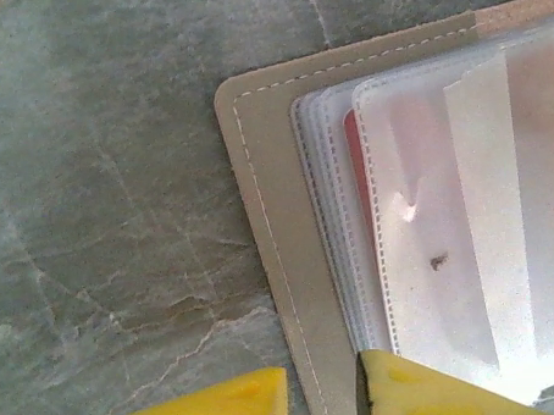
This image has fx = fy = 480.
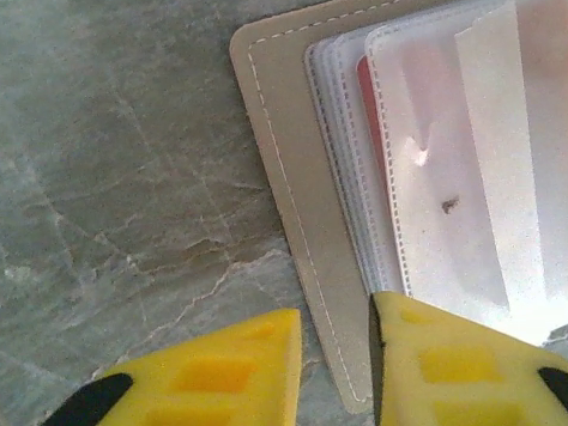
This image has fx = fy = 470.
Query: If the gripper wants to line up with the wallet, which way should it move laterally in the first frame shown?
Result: Right
